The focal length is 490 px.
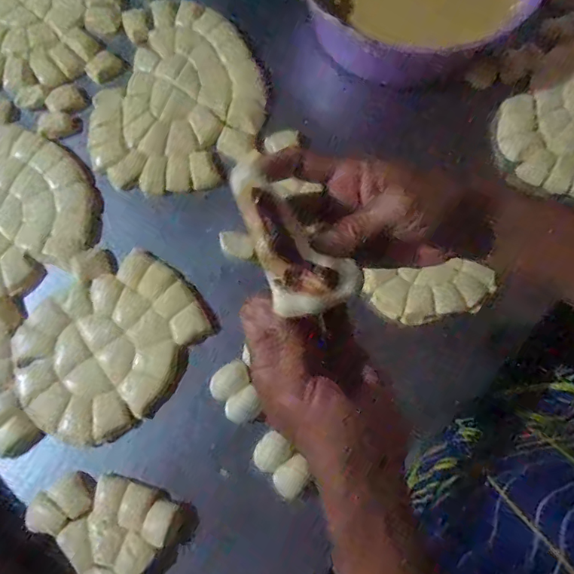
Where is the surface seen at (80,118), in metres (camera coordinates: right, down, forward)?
(-0.260, -0.212, 0.587)

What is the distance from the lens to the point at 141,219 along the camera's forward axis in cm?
56.2

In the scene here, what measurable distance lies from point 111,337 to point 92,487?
0.152m

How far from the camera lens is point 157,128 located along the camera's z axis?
573 millimetres

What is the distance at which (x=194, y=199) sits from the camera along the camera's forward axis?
568 mm

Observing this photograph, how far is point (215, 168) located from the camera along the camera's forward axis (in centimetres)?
57.3

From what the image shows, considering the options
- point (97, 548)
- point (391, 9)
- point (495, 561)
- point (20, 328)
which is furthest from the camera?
point (391, 9)

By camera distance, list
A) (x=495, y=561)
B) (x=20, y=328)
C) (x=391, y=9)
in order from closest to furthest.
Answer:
(x=495, y=561)
(x=20, y=328)
(x=391, y=9)

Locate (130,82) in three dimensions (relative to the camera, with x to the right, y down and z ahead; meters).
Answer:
(-0.196, -0.257, 0.588)

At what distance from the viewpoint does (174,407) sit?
0.518 meters

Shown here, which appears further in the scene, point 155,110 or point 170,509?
point 155,110

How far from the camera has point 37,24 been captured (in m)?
0.599

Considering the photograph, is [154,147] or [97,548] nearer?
[97,548]

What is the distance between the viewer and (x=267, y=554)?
487 mm

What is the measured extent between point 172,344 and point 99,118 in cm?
29.5

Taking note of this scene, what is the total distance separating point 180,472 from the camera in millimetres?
503

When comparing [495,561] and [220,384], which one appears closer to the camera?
[495,561]

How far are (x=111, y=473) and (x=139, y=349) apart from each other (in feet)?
0.416

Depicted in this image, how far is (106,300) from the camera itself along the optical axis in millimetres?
528

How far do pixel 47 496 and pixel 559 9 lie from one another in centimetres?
82.2

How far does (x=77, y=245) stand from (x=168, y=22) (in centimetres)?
31.6

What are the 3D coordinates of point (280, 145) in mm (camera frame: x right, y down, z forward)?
(-8, -173, 580)

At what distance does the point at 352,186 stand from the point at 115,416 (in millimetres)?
352
